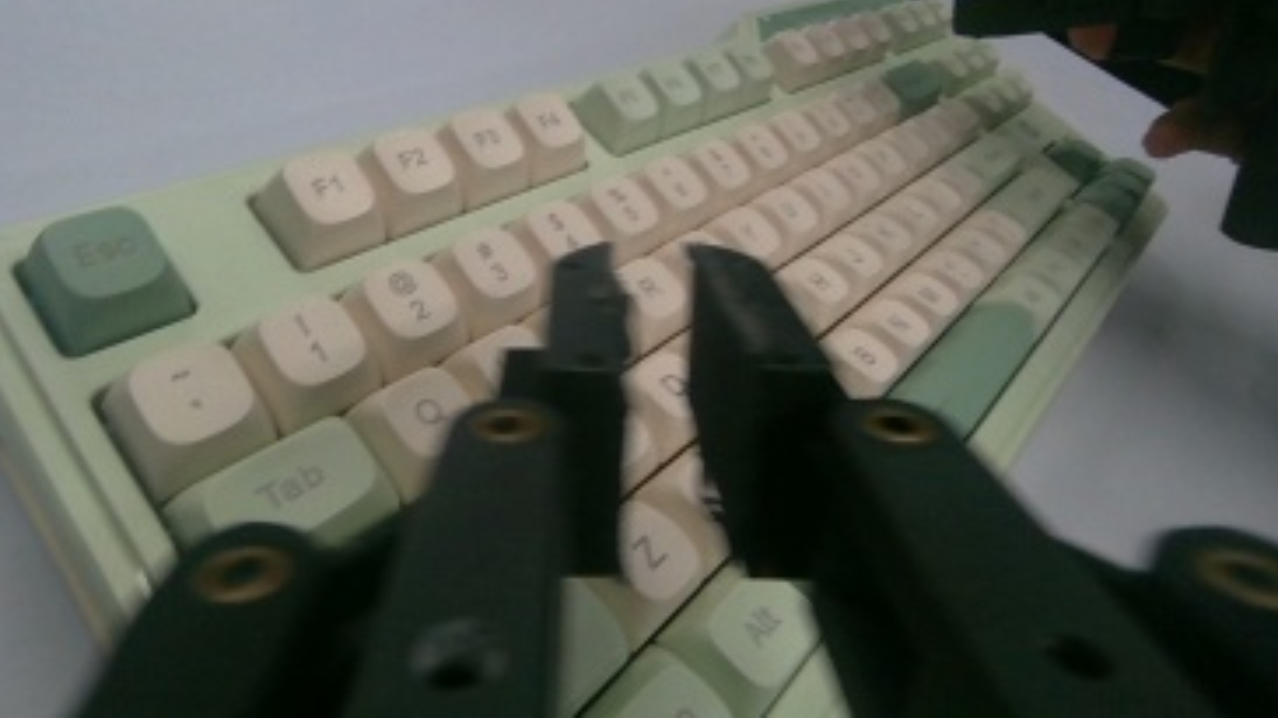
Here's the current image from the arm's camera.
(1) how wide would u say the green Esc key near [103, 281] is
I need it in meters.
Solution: 0.019 m
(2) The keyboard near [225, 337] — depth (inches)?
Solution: 4.7 in
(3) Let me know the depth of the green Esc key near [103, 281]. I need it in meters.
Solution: 0.110 m
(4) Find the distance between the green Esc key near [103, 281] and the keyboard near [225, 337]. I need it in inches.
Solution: 0.7 in
